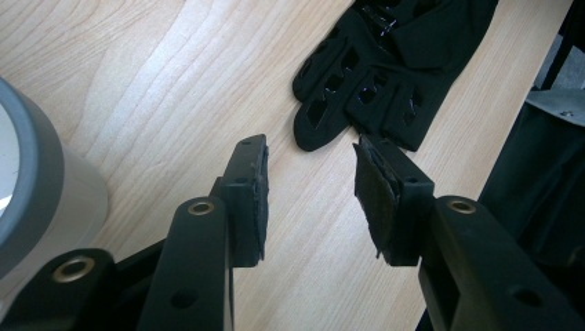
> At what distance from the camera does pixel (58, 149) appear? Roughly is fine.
About 4 inches.
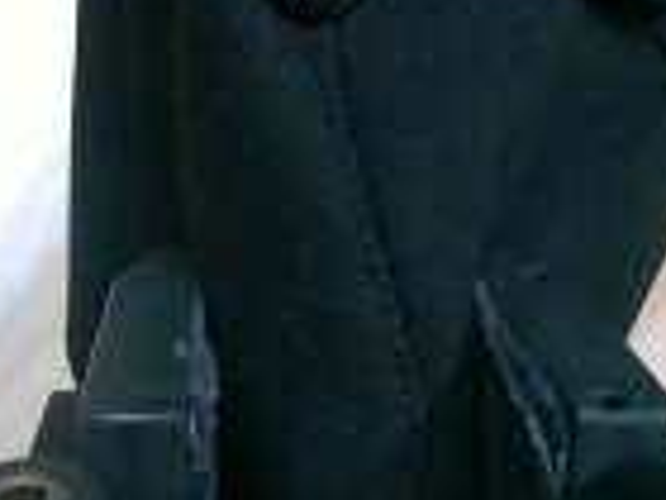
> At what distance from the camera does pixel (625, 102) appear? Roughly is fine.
About 4 inches.
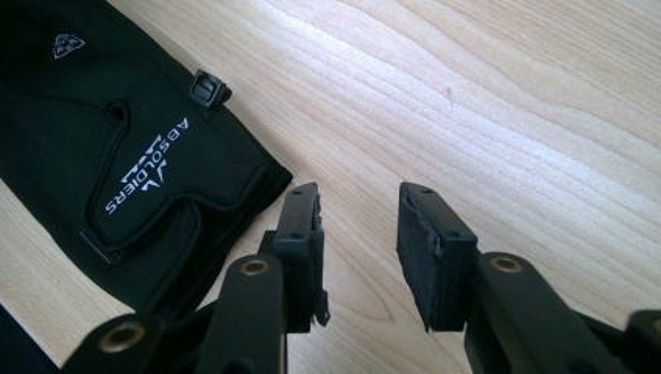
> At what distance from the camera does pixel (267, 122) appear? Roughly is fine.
About 7 inches.
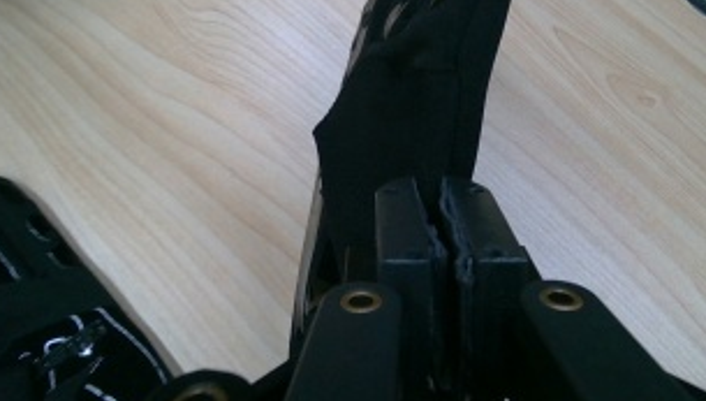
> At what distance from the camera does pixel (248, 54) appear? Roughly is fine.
About 10 inches.
